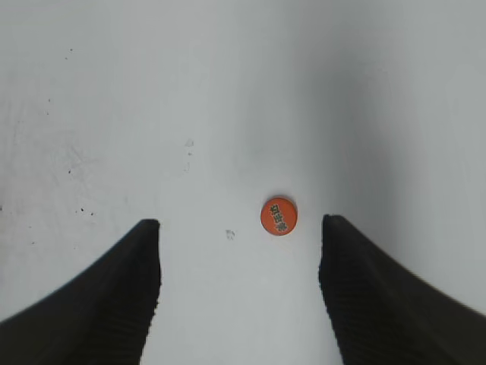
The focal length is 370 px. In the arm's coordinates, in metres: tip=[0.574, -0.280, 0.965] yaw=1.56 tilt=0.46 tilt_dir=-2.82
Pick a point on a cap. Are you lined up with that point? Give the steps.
Cap: at (279, 216)
Going straight down, the gripper lands at: (272, 203)
Error right in the image: about 0.006 m
Error up in the image: about -0.010 m
Image right, in the arm's axes = (cos(yaw), sin(yaw)) = (cos(1.56), sin(1.56)) = (0.011, 1.000)
Image up, in the arm's axes = (-sin(yaw), cos(yaw)) = (-1.000, 0.011)
Move = error right * image right + error up * image up = 0.006 * (0.011, 1.000) + (-0.010) * (-1.000, 0.011) = (0.010, 0.006) m
New position = tip + move = (0.574, -0.280) + (0.010, 0.006) = (0.584, -0.274) m
Length of the move = sqrt(0.010^2 + 0.006^2) = 0.012 m
Lined up (within 0.02 m)? 0.012 < 0.02, so yes
